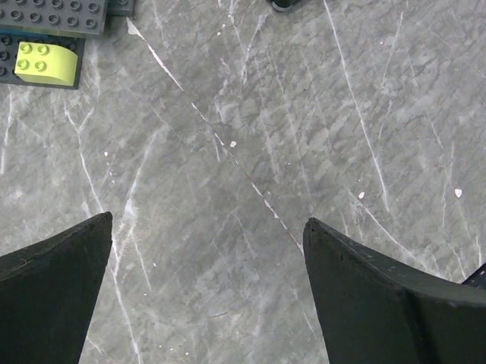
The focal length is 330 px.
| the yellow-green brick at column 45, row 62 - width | 3.6 cm. |
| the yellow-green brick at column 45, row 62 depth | 30.4 cm. |
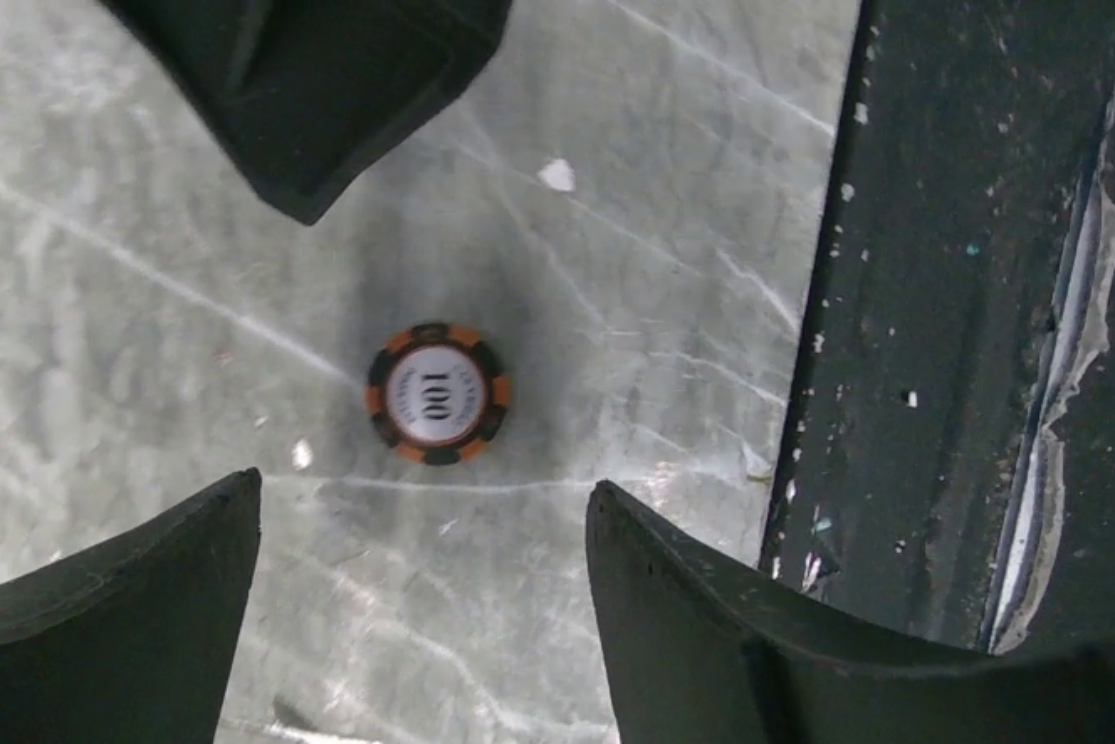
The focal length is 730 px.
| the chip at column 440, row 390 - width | 4.0 cm. |
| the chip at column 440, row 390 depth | 20.5 cm. |
